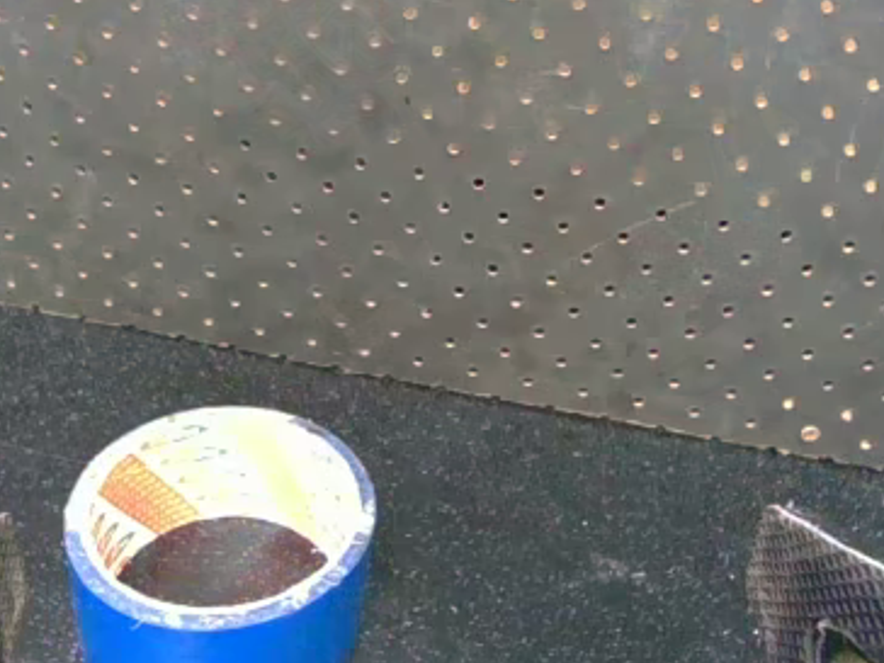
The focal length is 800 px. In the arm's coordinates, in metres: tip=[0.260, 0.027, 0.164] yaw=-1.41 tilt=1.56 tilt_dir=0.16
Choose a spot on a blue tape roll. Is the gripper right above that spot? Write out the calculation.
Blue tape roll: at (219, 557)
Where the gripper would land: below the image
Offset right in the image ≈ -0.044 m
Offset up in the image ≈ 0.122 m
Image right, in the arm's axes = (cos(yaw), sin(yaw)) = (cos(-1.41), sin(-1.41)) = (0.160, -0.987)
Image up, in the arm's axes = (-sin(yaw), cos(yaw)) = (0.987, 0.160)
Move = offset right × image right + offset up × image up = -0.044 × (0.160, -0.987) + 0.122 × (0.987, 0.160) = (0.113, 0.063) m
Target = tip + move = (0.260, 0.027) + (0.113, 0.063) = (0.373, 0.090) m
Length of the move = √(0.113² + 0.063²) = 0.129 m
Lined up (within 0.02 m)? 0.129 ≥ 0.02, so no
